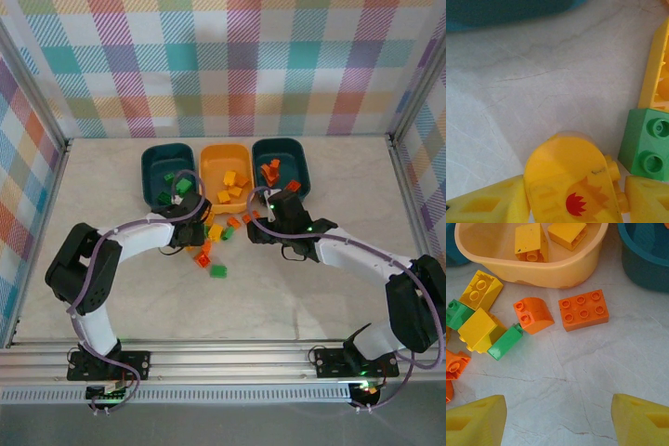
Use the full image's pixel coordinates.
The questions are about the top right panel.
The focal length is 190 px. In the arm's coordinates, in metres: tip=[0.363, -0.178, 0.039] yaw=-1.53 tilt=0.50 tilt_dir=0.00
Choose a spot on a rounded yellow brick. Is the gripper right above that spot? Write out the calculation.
Rounded yellow brick: pixel (565, 167)
Going straight down, the gripper lands at: (578, 185)
Error right in the image: about -0.006 m
Error up in the image: about 0.012 m
Image right, in the arm's axes = (cos(yaw), sin(yaw)) = (cos(-1.53), sin(-1.53)) = (0.041, -0.999)
Image up, in the arm's axes = (-sin(yaw), cos(yaw)) = (0.999, 0.041)
Move = error right * image right + error up * image up = -0.006 * (0.041, -0.999) + 0.012 * (0.999, 0.041) = (0.012, 0.006) m
New position = tip + move = (0.363, -0.178) + (0.012, 0.006) = (0.375, -0.172) m
Length of the move = sqrt(0.012^2 + 0.006^2) = 0.013 m
Lined up (within 0.02 m)? 0.013 < 0.02, so yes
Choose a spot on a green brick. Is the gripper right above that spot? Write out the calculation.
Green brick: pixel (653, 150)
Going straight down, the gripper lands at: (578, 185)
Error right in the image: about 0.034 m
Error up in the image: about 0.019 m
Image right, in the arm's axes = (cos(yaw), sin(yaw)) = (cos(-1.53), sin(-1.53)) = (0.041, -0.999)
Image up, in the arm's axes = (-sin(yaw), cos(yaw)) = (0.999, 0.041)
Move = error right * image right + error up * image up = 0.034 * (0.041, -0.999) + 0.019 * (0.999, 0.041) = (0.020, -0.033) m
New position = tip + move = (0.363, -0.178) + (0.020, -0.033) = (0.383, -0.211) m
Length of the move = sqrt(0.020^2 + (-0.033)^2) = 0.039 m
Lined up (within 0.02 m)? 0.039 >= 0.02, so no
